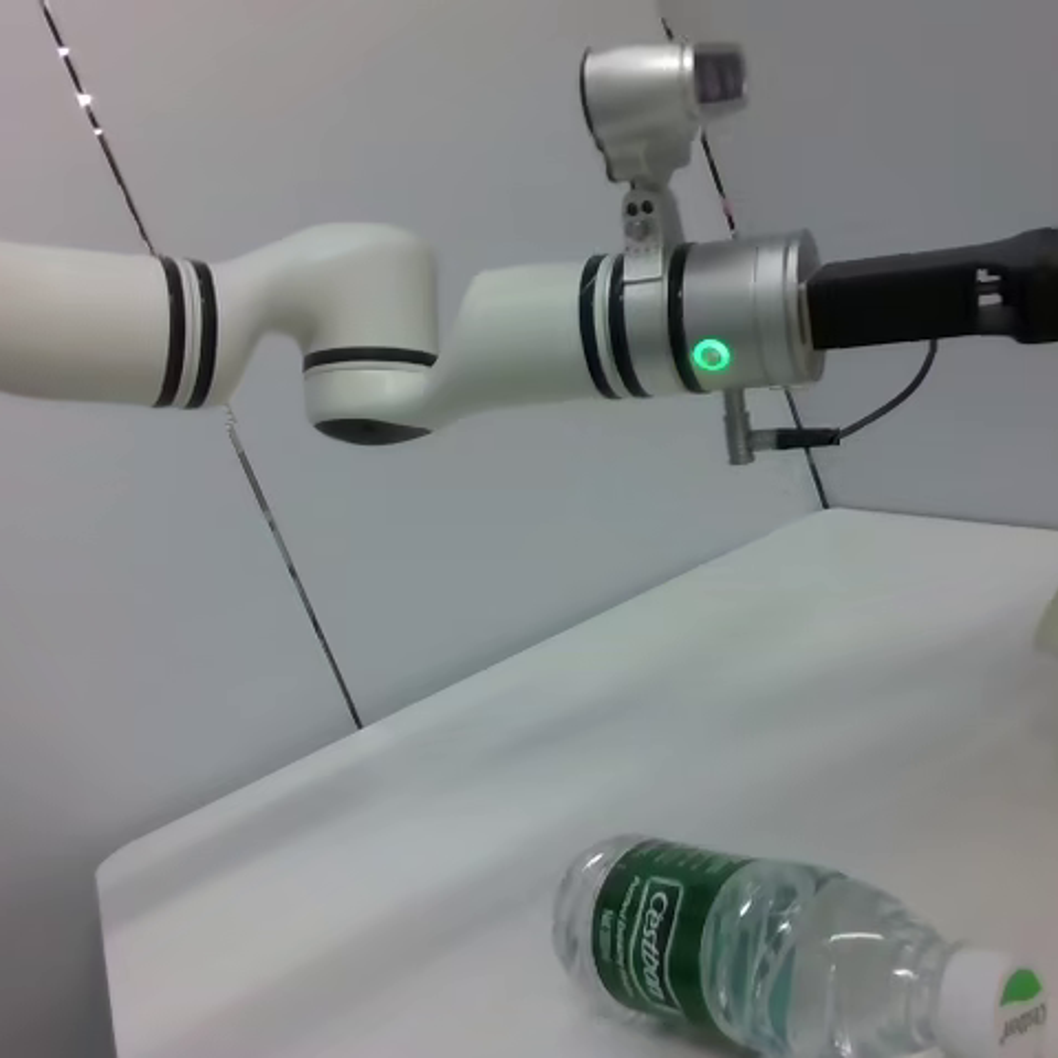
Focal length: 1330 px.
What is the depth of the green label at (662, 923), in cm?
44.8
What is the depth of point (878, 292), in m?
0.492
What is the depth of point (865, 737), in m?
0.648
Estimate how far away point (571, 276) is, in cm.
54.2
